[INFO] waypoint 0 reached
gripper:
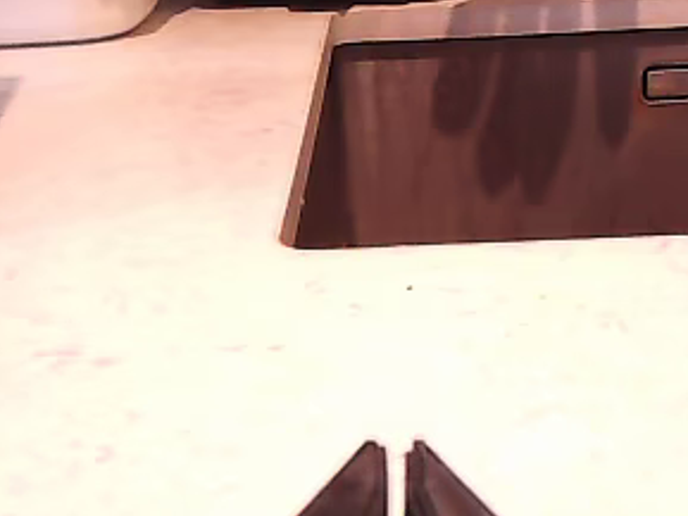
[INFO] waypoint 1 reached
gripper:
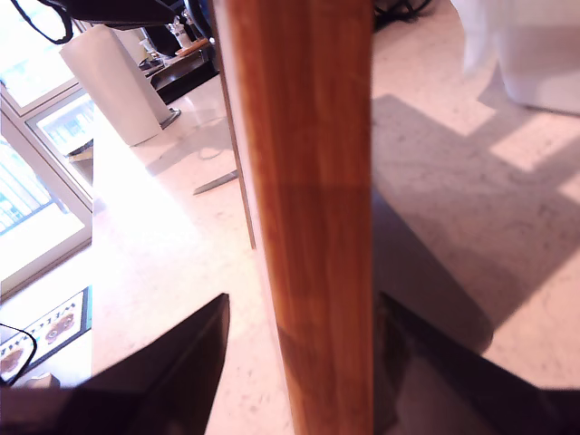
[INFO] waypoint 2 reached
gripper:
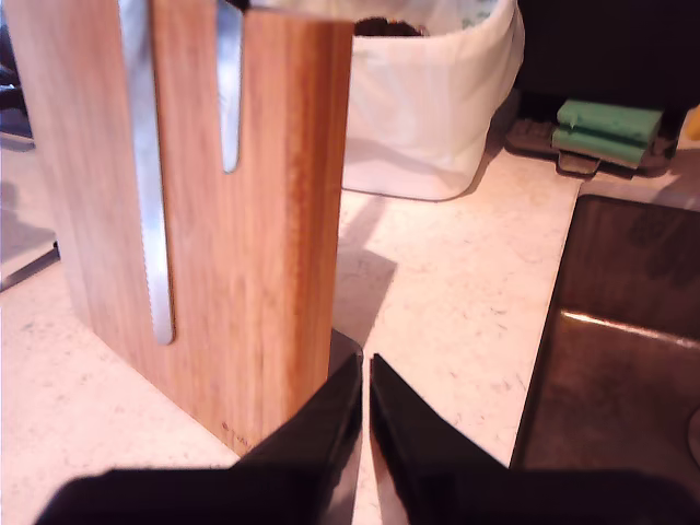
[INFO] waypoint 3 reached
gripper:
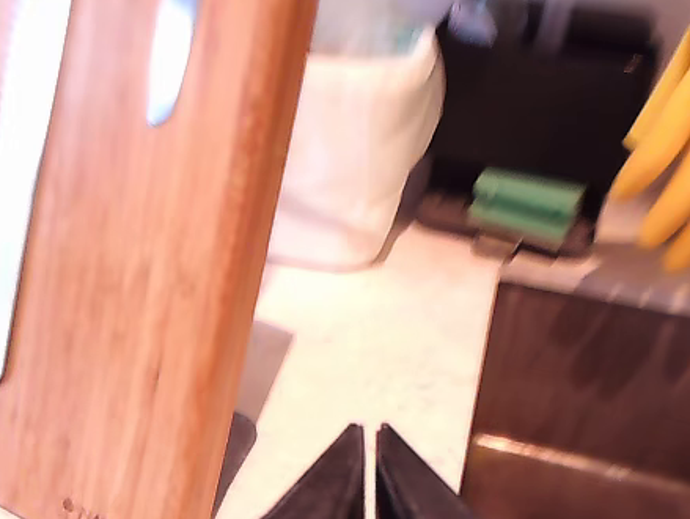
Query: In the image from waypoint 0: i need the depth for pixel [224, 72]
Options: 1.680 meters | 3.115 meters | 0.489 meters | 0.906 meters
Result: 0.489 meters
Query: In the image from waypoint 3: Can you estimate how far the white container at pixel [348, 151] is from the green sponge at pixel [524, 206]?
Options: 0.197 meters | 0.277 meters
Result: 0.197 meters
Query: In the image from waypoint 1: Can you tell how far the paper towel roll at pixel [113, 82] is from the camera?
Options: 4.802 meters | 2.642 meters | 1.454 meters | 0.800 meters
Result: 0.800 meters
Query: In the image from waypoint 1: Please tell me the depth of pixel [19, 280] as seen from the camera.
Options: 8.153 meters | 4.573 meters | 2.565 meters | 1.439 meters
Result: 2.565 meters
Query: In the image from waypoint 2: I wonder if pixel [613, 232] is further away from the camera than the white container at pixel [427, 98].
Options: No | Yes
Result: Yes
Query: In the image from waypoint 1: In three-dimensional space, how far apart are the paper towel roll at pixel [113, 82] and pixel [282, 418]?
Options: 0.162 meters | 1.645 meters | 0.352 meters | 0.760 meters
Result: 0.760 meters
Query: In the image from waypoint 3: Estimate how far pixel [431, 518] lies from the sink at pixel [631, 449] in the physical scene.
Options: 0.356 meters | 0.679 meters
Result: 0.679 meters
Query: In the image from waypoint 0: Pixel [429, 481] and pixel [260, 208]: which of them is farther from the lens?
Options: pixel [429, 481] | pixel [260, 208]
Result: pixel [260, 208]
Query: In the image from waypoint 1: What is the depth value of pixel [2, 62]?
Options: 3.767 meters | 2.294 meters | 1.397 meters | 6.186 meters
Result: 2.294 meters
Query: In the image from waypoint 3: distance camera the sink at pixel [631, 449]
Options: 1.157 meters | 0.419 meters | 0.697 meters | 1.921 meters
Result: 0.697 meters
